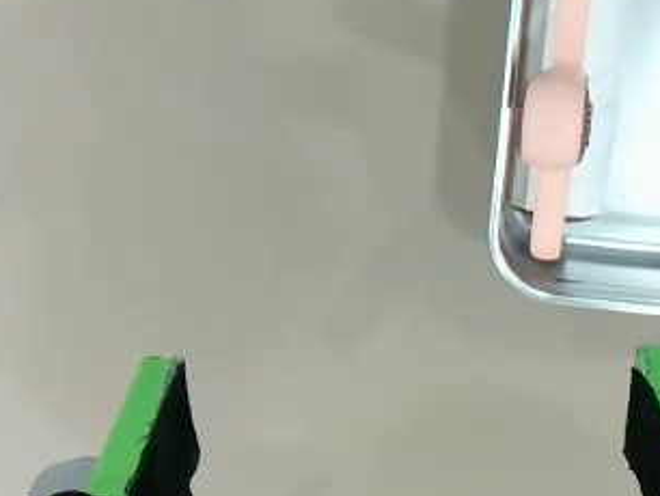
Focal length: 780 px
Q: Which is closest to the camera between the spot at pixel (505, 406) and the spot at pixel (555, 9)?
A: spot at pixel (555, 9)
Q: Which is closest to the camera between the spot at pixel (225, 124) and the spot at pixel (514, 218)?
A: spot at pixel (514, 218)
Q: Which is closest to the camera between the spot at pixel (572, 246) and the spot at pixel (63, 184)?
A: spot at pixel (572, 246)
